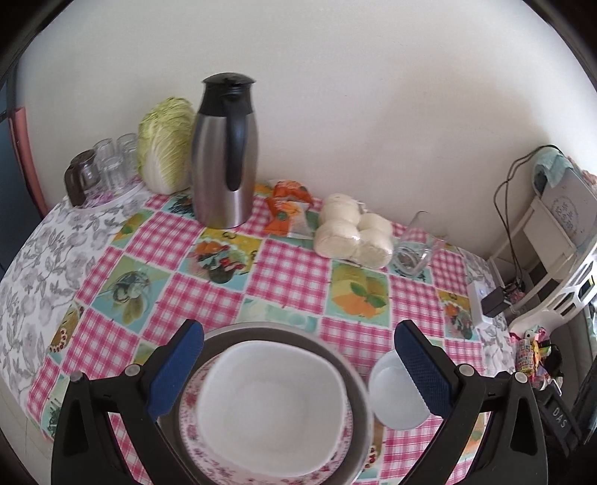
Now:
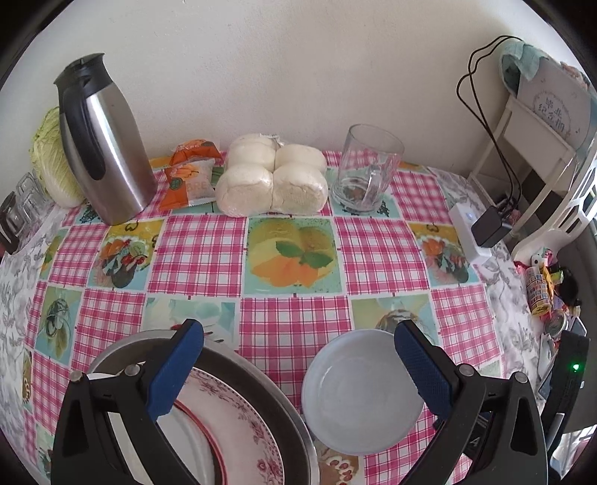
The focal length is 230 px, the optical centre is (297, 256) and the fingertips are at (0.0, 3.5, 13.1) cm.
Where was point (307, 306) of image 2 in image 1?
[366, 332]
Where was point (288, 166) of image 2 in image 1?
[372, 231]
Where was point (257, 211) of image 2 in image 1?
[339, 257]
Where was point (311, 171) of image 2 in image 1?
[387, 239]
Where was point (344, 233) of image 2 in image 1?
[395, 287]
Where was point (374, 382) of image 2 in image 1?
[402, 389]
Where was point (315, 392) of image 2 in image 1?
[370, 387]
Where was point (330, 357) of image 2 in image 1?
[379, 367]
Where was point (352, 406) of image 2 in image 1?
[384, 402]
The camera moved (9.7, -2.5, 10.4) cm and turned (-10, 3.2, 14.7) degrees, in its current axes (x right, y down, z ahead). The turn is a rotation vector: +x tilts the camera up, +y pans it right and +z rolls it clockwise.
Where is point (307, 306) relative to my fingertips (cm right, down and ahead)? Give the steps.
Match in image 1: (366, 332)
Lens distortion: too large to triangulate
Depth ≈ 25.1 cm
Right of the camera = (x − centre x) × depth / focal length = (307 − 297) × 25.1 / 230 = 1.1 cm
Down from the camera = (y − centre y) × depth / focal length = (306 − 256) × 25.1 / 230 = 5.5 cm
Offset = (right, down, depth) − fingertips = (1.1, 5.5, 25.1) − (0.0, 3.5, 13.1) = (1.1, 2.0, 12.0) cm
Between the fingers? no
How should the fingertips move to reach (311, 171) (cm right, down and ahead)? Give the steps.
Match in image 1: (387, 239)
Lens distortion: too large to triangulate
Depth ≈ 27.2 cm
Right of the camera ≈ 1.8 cm
Down from the camera ≈ -10.7 cm
Offset = (right, down, depth) − fingertips = (1.8, -10.7, 27.2) − (0.0, 3.5, 13.1) = (1.8, -14.2, 14.1) cm
Between the fingers? no
